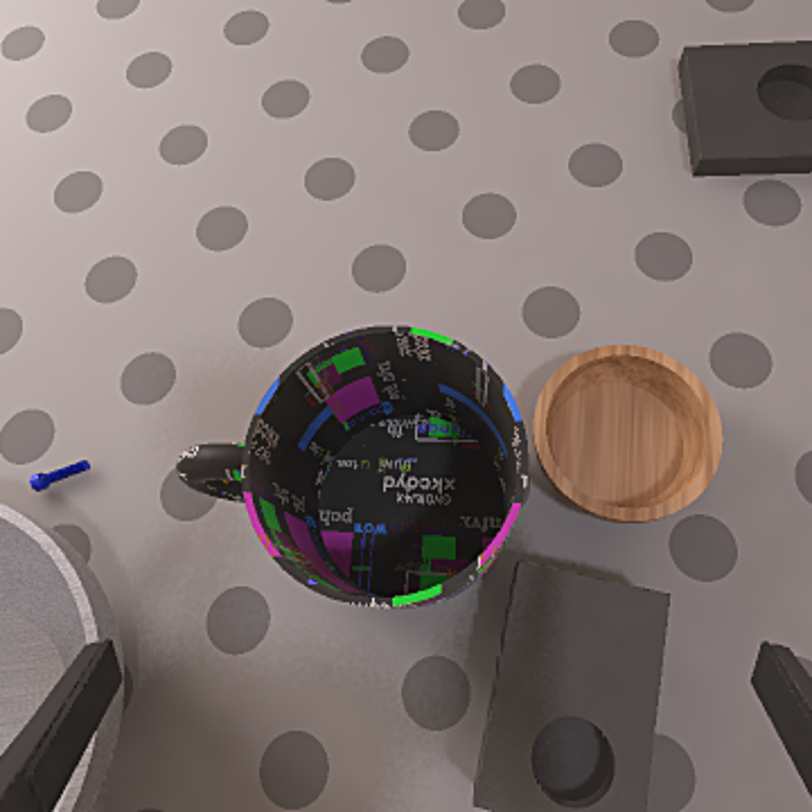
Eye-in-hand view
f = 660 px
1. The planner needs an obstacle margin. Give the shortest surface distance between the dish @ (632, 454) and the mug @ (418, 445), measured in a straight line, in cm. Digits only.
0.9
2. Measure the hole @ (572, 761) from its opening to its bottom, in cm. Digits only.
0.9
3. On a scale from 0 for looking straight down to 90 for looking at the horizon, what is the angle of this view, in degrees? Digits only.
20
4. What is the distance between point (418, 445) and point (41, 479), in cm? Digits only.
13.4
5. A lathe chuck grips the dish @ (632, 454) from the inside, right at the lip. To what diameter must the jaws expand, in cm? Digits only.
5.0
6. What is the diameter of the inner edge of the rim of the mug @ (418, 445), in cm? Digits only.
6.7
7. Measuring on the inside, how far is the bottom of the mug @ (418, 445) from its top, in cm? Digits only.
6.3
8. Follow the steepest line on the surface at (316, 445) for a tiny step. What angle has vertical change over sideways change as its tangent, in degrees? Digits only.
87
